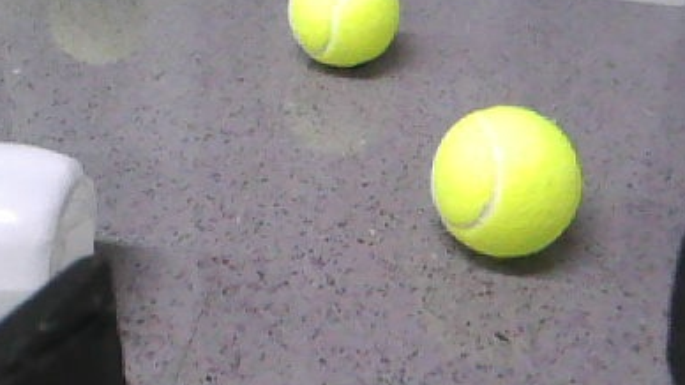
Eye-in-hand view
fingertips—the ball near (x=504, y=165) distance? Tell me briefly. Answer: Looks like 0.258 m.
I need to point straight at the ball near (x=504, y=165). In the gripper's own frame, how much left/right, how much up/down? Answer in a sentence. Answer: It's 0.048 m right and 0.097 m down in the gripper's frame.
